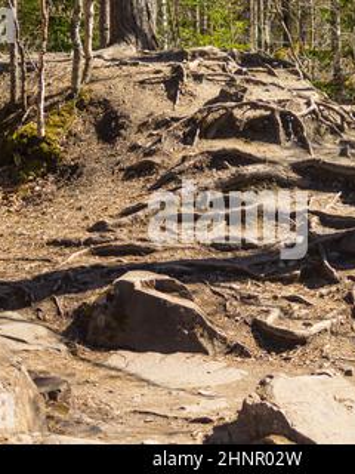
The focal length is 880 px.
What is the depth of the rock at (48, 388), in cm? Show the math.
Edges: (35, 385), (70, 385)
Physical size ≈ 29.1 cm
Apparent size = 70 - 35 = 35 px
Depth = focal length * physical size / apparent size = 880 * 29.1 / 35 = 731.7 cm
